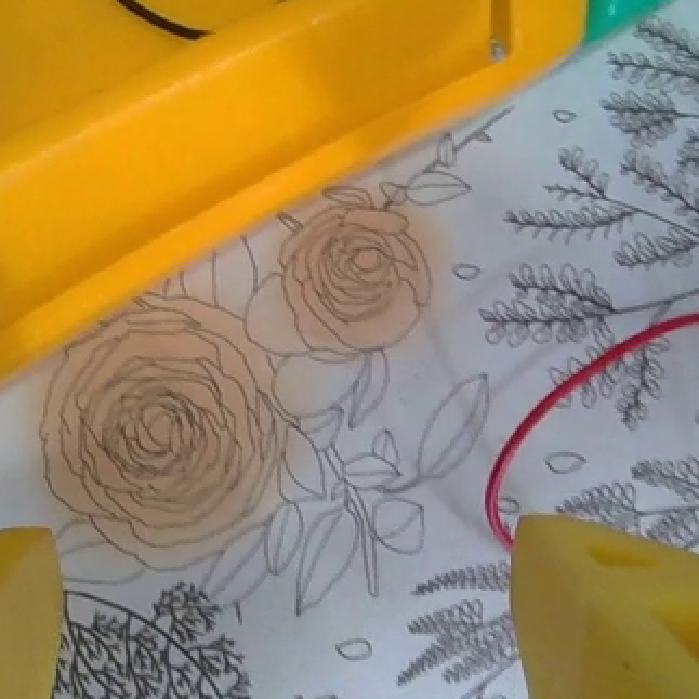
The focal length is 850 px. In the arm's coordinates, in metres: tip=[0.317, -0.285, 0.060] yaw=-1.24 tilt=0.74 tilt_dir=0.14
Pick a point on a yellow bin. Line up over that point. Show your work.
Yellow bin: at (215, 146)
Spot straight below the gripper: (235, 540)
Error right in the image ≈ -0.007 m
Error up in the image ≈ 0.050 m
Image right, in the arm's axes = (cos(yaw), sin(yaw)) = (cos(-1.24), sin(-1.24)) = (0.325, -0.946)
Image up, in the arm's axes = (-sin(yaw), cos(yaw)) = (0.946, 0.325)
Move = error right × image right + error up × image up = -0.007 × (0.325, -0.946) + 0.050 × (0.946, 0.325) = (0.045, 0.023) m
Goal = tip + move = (0.317, -0.285) + (0.045, 0.023) = (0.362, -0.262) m
Length of the move = √(0.045² + 0.023²) = 0.051 m
Lined up before moving (within 0.02 m)? 0.051 ≥ 0.02, so no
